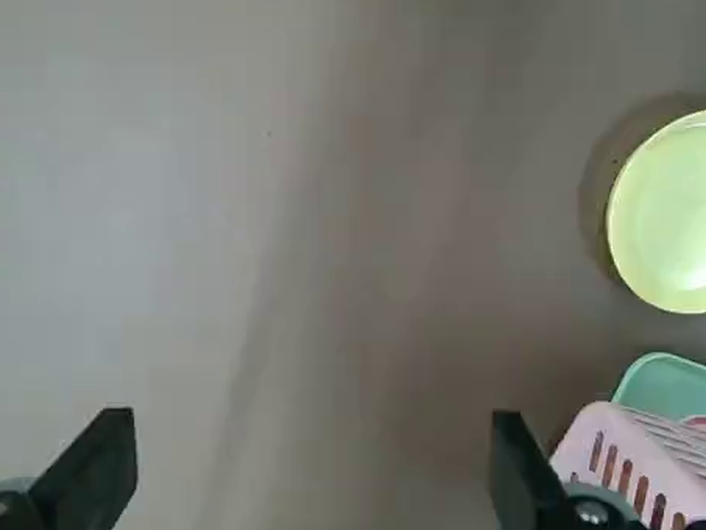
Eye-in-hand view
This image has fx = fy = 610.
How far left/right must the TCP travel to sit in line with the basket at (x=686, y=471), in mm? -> 135 millimetres right
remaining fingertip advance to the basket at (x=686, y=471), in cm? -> 6.6 centimetres
